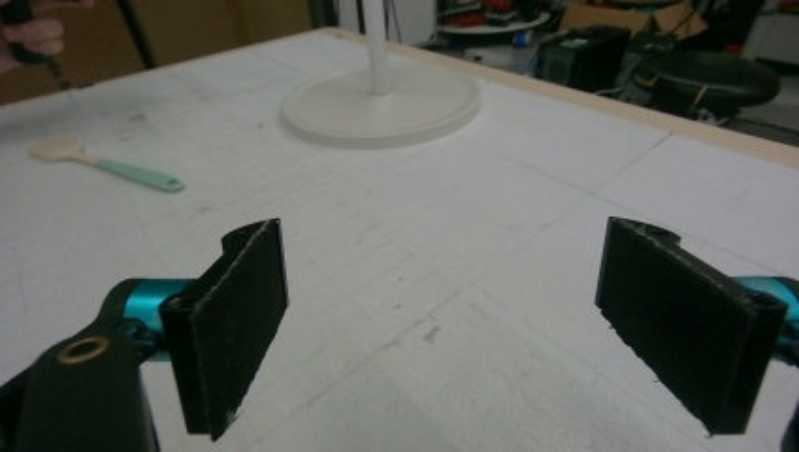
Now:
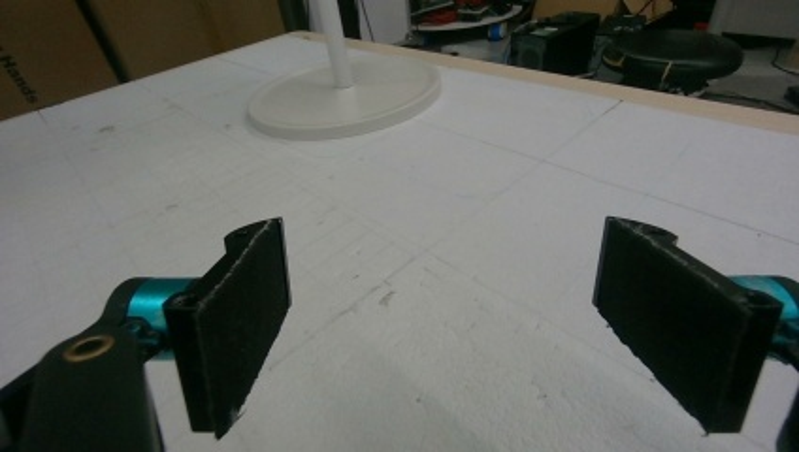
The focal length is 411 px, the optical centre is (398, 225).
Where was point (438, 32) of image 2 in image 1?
[463, 35]
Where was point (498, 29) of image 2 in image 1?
[524, 36]
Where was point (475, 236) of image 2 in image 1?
[523, 272]
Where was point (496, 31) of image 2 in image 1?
[522, 37]
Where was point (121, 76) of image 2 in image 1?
[148, 60]
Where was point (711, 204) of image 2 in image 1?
[775, 259]
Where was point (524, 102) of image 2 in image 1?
[569, 126]
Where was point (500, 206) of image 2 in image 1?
[548, 240]
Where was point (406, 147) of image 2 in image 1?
[446, 166]
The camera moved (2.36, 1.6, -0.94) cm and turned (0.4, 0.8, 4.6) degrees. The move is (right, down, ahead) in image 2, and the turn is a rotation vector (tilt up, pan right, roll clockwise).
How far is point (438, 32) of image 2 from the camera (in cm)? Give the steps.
In image 1: (463, 35)
Lens distortion: small
Without the rotation = (463, 35) rotated by (-0.4, -0.8, -4.6) degrees = (442, 34)
Disparity in x = 442 - 438 = 4 px, too small to triangulate
Depth ≈ 230.1 cm
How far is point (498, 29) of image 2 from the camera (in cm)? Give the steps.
In image 1: (524, 36)
Lens distortion: small
Without the rotation = (524, 36) rotated by (-0.4, -0.8, -4.6) degrees = (502, 31)
Disparity in x = 502 - 498 = 4 px, too small to triangulate
Depth ≈ 225.9 cm
